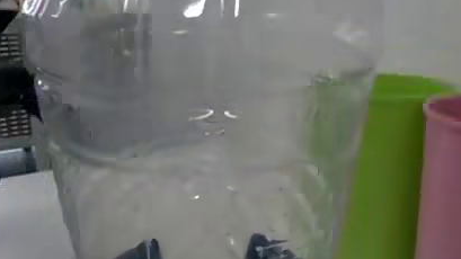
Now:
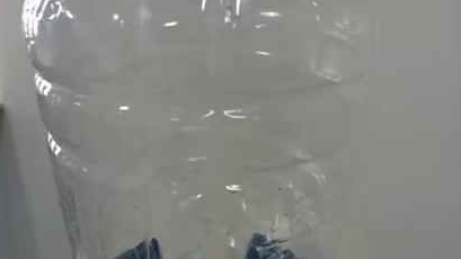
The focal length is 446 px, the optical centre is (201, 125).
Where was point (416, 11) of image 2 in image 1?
out of view
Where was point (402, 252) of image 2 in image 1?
out of view
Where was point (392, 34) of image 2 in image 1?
out of view
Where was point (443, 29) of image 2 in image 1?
out of view
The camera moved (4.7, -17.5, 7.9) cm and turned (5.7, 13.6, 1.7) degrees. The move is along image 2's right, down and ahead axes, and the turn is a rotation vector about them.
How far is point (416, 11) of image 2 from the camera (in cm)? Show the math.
In image 1: out of view, so can't triangulate
Estimated depth ≈ 43.4 cm
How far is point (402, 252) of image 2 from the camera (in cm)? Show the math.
In image 1: out of view, so can't triangulate
Estimated depth ≈ 46.2 cm
